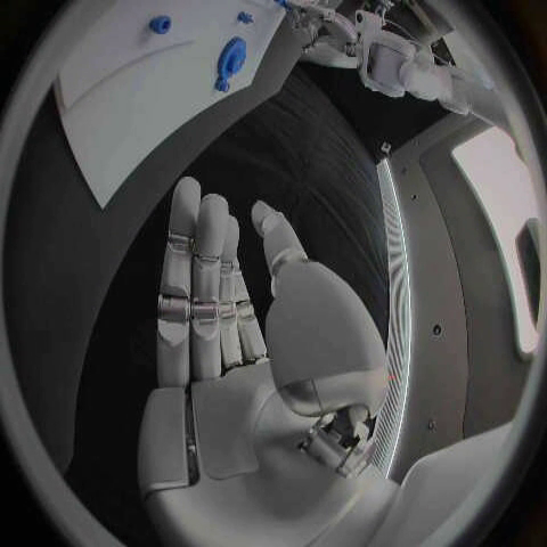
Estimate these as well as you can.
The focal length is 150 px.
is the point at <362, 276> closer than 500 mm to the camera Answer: No.
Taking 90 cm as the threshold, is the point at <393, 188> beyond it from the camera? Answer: Yes.
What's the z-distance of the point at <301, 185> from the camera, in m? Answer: About 0.875 m.
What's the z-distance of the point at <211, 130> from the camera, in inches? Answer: About 11.2 in.
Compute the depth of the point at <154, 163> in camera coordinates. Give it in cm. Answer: About 17.3 cm.
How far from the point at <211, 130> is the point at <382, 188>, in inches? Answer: About 95.4 in.
